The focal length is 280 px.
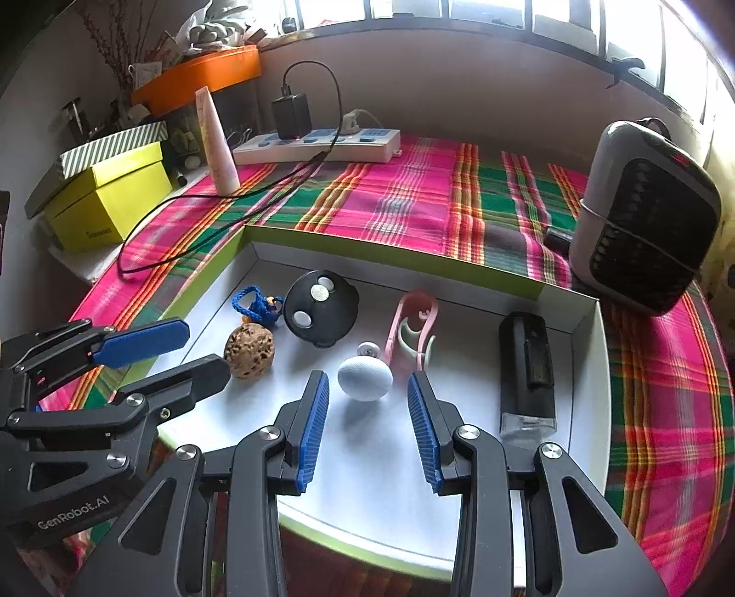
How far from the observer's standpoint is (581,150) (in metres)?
0.324

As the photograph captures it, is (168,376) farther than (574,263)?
No

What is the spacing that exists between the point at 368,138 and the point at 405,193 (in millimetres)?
111

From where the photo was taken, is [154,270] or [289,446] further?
[154,270]

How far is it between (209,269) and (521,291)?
19.4 centimetres

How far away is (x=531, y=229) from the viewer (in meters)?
0.219

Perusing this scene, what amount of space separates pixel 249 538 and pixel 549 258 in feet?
0.796

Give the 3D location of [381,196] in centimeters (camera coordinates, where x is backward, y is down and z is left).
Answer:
(-26.2, -11.0, -1.6)

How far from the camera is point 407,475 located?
0.372ft

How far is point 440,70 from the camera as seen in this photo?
334 millimetres

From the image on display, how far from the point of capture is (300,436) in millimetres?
77

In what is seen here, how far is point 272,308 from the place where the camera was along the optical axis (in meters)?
0.165

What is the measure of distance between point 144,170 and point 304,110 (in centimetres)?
26.8

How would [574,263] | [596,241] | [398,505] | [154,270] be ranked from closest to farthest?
1. [398,505]
2. [596,241]
3. [574,263]
4. [154,270]

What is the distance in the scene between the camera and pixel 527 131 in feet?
1.152

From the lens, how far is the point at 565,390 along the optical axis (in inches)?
4.96

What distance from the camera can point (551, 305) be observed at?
139 mm

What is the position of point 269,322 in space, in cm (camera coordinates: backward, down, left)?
(-16.5, 0.9, 5.8)

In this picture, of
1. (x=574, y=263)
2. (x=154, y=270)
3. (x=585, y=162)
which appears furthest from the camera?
(x=585, y=162)

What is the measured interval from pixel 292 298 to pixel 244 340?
0.035 m

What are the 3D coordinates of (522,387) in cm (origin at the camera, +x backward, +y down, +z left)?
(-11.5, 3.8, -7.5)

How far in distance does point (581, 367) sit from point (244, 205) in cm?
34.0

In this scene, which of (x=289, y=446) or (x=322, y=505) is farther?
(x=322, y=505)
